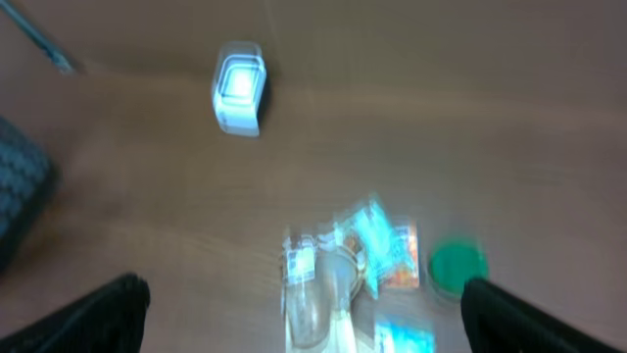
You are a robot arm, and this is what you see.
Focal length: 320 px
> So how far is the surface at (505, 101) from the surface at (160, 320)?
0.694 m.
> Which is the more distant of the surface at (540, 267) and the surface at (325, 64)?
The surface at (325, 64).
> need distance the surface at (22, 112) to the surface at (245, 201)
0.675 m.
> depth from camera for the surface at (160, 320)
0.470 m.
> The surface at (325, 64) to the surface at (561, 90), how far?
0.434 m.
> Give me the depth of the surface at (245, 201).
0.556 m.
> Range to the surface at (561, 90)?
0.561 m.
